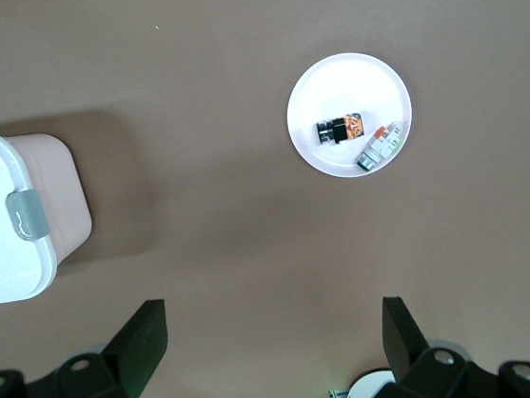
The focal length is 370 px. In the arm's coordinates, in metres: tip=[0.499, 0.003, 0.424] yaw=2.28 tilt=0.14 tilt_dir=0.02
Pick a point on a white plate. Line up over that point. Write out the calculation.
White plate: pixel (343, 84)
Where the gripper would land: (312, 148)
Error right in the image ≈ 0.048 m
Error up in the image ≈ 0.097 m
Image right, in the arm's axes = (cos(yaw), sin(yaw)) = (cos(2.28), sin(2.28)) = (-0.651, 0.759)
Image up, in the arm's axes = (-sin(yaw), cos(yaw)) = (-0.759, -0.651)
Move = error right × image right + error up × image up = 0.048 × (-0.651, 0.759) + 0.097 × (-0.759, -0.651) = (-0.105, -0.027) m
New position = tip + move = (0.499, 0.003) + (-0.105, -0.027) = (0.394, -0.024) m
Distance to move = √((-0.105)² + (-0.027)²) = 0.108 m
Lined up to begin with (within 0.02 m)? 0.108 ≥ 0.02, so no
